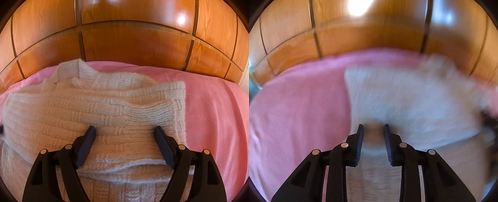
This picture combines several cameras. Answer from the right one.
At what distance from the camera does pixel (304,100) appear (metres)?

approximately 0.170 m

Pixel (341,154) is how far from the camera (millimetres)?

approximately 68 mm

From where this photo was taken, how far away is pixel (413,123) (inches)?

approximately 5.1 in

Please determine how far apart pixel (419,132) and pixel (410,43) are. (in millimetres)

approximately 295 mm

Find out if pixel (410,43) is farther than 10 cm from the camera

yes

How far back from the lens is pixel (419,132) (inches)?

approximately 4.9 in

